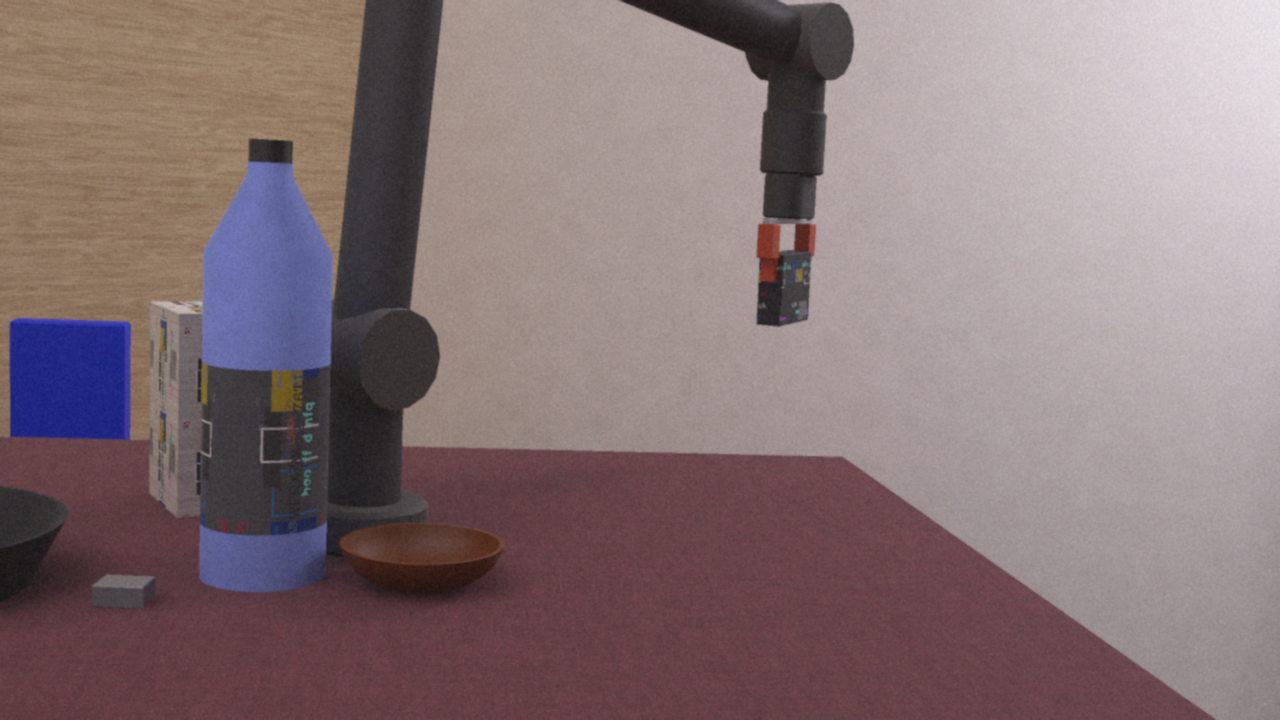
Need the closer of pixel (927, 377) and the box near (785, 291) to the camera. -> The box near (785, 291).
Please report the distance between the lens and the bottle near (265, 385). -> 0.96 meters.
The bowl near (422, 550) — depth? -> 1.05 meters.
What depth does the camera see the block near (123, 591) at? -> 0.92 meters.
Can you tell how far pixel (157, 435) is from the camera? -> 1.21 meters.
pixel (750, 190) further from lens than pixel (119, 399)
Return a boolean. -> True
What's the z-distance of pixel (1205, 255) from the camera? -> 2.98 meters.
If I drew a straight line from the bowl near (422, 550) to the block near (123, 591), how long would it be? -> 0.22 meters.
